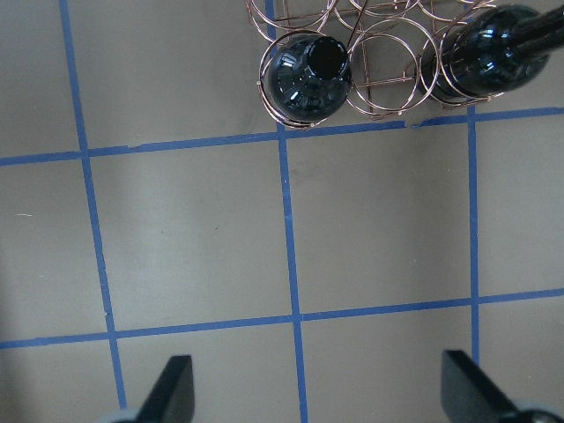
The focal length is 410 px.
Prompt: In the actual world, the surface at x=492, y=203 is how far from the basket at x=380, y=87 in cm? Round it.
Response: 21 centimeters

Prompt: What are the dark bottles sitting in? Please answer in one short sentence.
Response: They are sitting in a copper-coloured wire rack.

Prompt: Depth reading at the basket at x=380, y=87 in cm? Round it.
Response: 50 centimeters

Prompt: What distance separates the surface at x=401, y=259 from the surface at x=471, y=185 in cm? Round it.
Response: 13 centimeters

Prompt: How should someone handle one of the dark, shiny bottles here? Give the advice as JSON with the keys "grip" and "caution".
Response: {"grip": "Hold the bottle firmly around its neck or body and ease it out of the wire ring", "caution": "Treat it as breakable, and avoid knocking it against the wire or the other bottle"}

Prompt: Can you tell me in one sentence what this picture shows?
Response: A view looking down at a pale tabletop or floor marked with a grid of blue lines, with a copper-coloured wire rack holding dark bottles at the top and blurry dark gripper fingers at the bottom.

